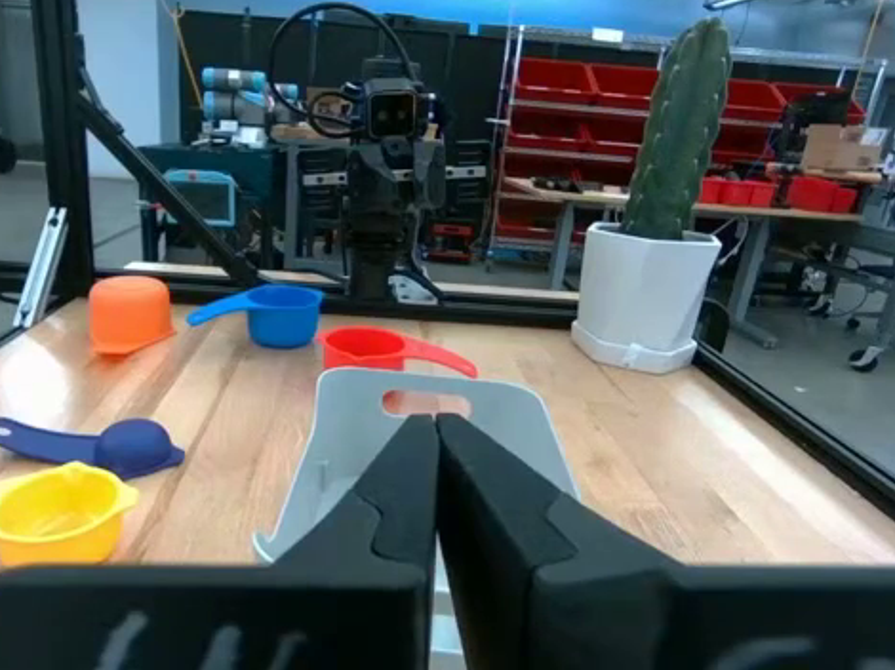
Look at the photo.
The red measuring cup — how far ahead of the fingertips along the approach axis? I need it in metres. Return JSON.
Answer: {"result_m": 0.420}
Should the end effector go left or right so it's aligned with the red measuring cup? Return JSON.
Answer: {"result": "left"}
